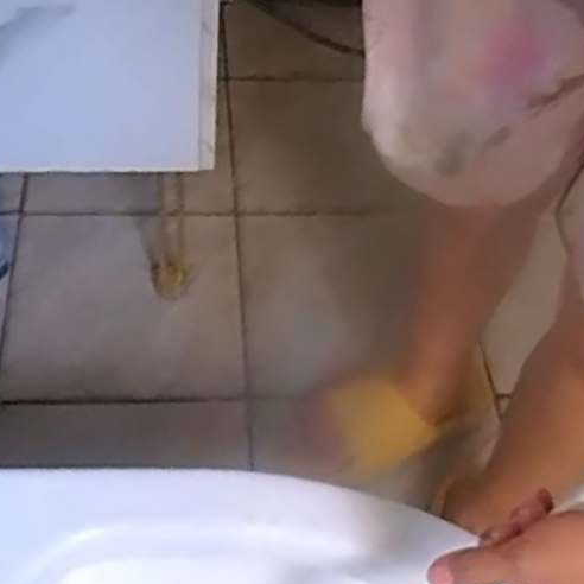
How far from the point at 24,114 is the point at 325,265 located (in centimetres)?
46.2

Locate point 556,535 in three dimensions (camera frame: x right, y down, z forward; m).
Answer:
(0.122, 0.113, 0.431)

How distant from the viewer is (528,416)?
760 millimetres

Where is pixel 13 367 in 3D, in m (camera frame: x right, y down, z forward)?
(-0.342, 0.092, 1.072)

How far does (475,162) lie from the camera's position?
24.94 inches

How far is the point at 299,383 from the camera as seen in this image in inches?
42.57

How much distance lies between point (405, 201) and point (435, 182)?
1.895 feet

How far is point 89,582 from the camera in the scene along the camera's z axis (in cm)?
67.7

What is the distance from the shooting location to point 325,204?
127.8cm

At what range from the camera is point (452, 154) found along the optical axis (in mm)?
637

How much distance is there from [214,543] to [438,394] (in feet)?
1.389

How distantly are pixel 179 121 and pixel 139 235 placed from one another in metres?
0.340

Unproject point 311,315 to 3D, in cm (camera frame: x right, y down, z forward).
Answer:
(2.3, 2.8, 114.1)

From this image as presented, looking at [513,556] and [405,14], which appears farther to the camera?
[405,14]

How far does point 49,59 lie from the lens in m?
0.847

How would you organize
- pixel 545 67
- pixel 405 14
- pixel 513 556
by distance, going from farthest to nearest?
pixel 405 14 > pixel 545 67 > pixel 513 556

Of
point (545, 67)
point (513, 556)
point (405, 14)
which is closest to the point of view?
point (513, 556)

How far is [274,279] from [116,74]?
0.398 m

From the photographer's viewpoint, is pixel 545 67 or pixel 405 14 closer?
pixel 545 67

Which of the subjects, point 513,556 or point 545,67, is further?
point 545,67

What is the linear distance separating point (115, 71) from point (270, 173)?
47.8 centimetres

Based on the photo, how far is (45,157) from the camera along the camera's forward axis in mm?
945

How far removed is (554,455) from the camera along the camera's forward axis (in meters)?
0.740
